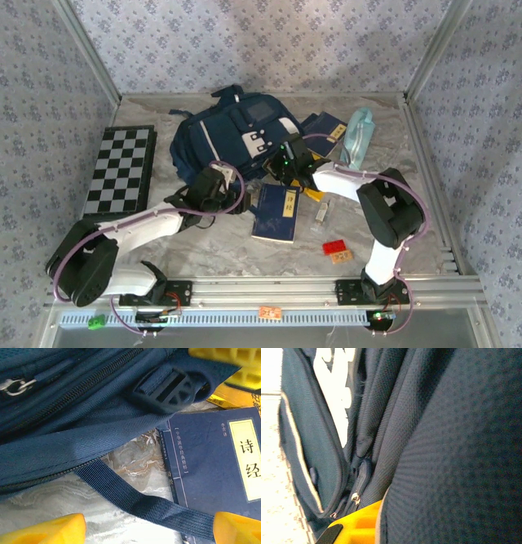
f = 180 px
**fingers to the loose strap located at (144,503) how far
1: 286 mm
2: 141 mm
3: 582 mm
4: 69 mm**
4: 69 mm

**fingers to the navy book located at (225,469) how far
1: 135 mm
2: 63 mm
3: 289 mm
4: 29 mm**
1: 135 mm

